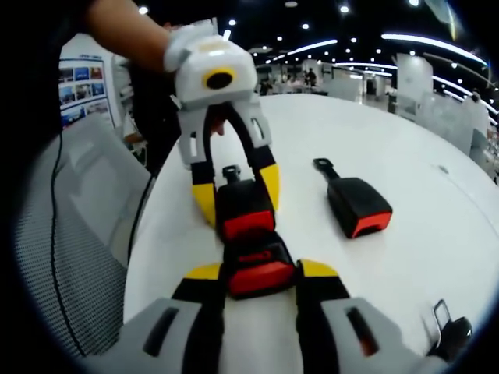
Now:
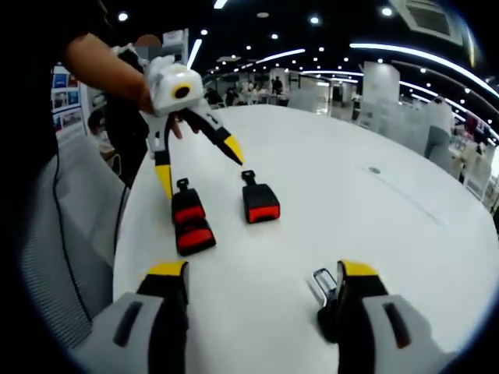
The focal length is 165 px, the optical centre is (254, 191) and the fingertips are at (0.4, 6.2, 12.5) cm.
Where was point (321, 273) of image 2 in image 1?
[439, 305]
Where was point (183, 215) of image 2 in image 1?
[239, 225]
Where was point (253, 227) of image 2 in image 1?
[355, 242]
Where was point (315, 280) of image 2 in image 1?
[434, 314]
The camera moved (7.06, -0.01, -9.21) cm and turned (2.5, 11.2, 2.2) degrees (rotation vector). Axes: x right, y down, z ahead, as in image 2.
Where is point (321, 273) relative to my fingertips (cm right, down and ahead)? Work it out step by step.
In image 1: (439, 305)
Lens distortion: too large to triangulate
Depth ≈ 16.3 cm
Right of the camera ≈ 7.7 cm
Down from the camera ≈ 9.5 cm
From the fingertips = (right, down, depth) - fingertips = (7.7, 9.5, 16.3) - (0.4, 6.2, 12.5) = (7.3, 3.3, 3.8) cm
Between the fingers? no
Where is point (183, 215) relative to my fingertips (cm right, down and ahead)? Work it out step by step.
In image 1: (239, 225)
Lens distortion: too large to triangulate
Depth ≈ 21.8 cm
Right of the camera ≈ -10.2 cm
Down from the camera ≈ 3.4 cm
From the fingertips = (right, down, depth) - fingertips = (-10.2, 3.4, 21.8) - (0.4, 6.2, 12.5) = (-10.6, -2.8, 9.3) cm
Between the fingers? no
